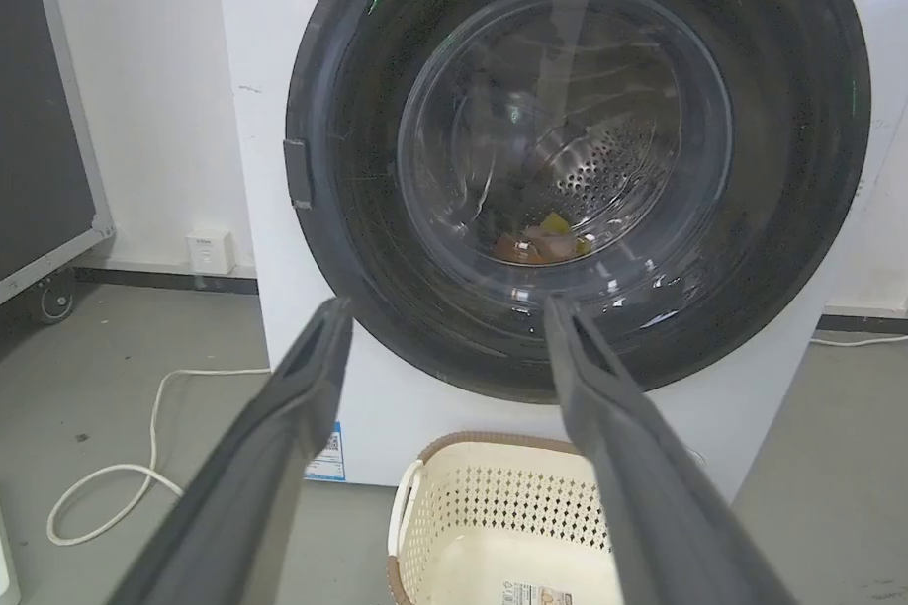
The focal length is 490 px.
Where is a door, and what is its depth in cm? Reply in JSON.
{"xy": [798, 135], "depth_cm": 40.0}
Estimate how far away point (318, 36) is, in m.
0.396
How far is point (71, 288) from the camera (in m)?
1.099
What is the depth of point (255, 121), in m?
0.452
